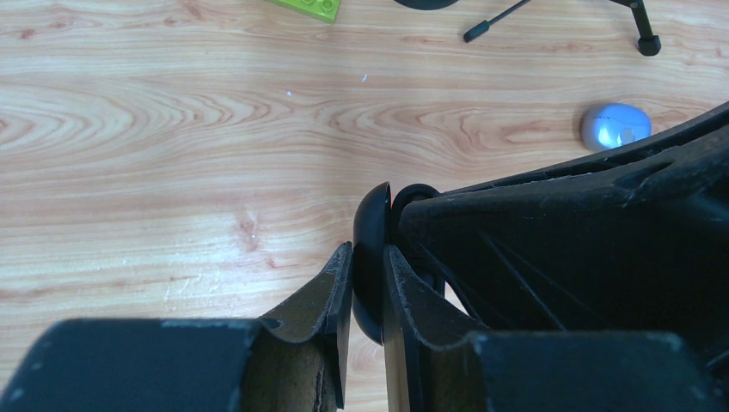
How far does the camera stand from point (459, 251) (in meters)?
0.12

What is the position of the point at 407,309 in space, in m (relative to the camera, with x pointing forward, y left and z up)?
(0.085, -0.008, -0.023)

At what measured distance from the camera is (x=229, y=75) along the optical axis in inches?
11.54

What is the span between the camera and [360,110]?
1.029 feet

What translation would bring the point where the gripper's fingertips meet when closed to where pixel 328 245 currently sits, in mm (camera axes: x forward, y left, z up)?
(164, 34, -12)

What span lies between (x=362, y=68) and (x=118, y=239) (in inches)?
9.30

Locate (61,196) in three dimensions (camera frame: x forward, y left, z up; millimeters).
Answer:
(274, 231, 10)

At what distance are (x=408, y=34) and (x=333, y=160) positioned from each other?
127mm

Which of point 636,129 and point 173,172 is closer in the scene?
point 173,172

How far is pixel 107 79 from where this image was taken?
0.28 meters

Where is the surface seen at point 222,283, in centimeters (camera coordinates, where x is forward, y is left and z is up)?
(29.8, 12.0, -6.0)

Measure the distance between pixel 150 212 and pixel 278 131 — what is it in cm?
11.8

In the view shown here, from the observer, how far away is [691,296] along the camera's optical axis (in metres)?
0.07

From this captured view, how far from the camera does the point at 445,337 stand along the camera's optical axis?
67 millimetres

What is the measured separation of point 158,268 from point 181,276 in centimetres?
1.8

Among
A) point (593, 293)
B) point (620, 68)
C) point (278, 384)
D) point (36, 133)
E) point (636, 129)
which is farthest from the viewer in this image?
point (620, 68)

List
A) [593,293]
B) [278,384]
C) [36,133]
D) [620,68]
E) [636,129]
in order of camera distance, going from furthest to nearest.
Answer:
[620,68] → [636,129] → [36,133] → [593,293] → [278,384]

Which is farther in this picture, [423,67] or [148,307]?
[423,67]

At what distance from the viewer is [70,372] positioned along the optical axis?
31 millimetres

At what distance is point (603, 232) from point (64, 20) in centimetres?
36.4

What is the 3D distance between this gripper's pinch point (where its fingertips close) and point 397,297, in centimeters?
5.7

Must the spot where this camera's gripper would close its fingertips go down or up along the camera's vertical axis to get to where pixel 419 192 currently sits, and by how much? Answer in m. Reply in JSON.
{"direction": "up", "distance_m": 0.025}

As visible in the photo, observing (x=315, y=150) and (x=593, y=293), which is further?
(x=315, y=150)

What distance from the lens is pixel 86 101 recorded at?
275 mm

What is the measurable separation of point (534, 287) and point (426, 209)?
0.04 metres

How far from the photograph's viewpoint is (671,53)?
0.37 m

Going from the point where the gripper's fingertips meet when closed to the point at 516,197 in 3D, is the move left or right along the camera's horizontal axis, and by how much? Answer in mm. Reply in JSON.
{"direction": "right", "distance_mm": 38}
